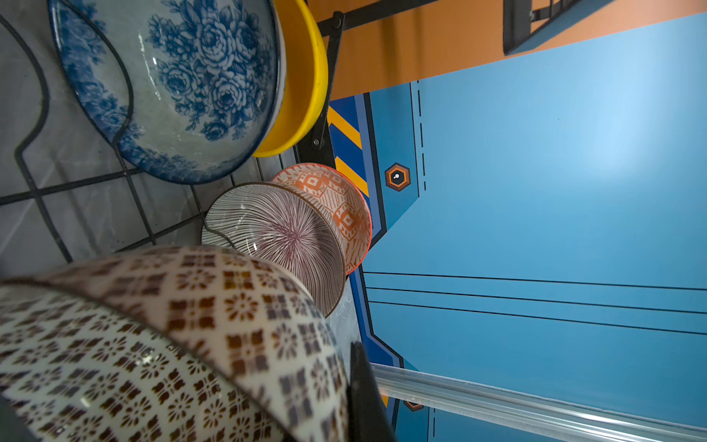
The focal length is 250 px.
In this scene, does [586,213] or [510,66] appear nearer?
[510,66]

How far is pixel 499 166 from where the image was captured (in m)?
0.37

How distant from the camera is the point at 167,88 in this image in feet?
0.51

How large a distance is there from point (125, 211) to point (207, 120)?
0.07 meters

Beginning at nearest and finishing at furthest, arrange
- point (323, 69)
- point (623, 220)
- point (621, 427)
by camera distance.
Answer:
point (323, 69), point (623, 220), point (621, 427)

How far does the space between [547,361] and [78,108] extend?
2.259ft

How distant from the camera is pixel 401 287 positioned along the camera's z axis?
0.51 m

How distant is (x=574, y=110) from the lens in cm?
31.9

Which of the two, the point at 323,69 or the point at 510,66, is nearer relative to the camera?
the point at 323,69

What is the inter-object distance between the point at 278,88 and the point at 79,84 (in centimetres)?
11.1

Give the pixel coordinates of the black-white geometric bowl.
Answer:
(153,336)

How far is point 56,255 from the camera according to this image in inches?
5.06

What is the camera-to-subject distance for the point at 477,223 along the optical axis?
1.355ft

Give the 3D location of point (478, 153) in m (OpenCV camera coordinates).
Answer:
(0.201, -0.086, 0.375)

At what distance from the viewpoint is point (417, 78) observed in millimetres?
366

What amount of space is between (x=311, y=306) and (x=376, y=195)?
39.1 centimetres

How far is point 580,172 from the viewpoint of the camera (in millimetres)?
341

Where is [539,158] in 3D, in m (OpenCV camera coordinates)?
(0.275, -0.073, 0.351)
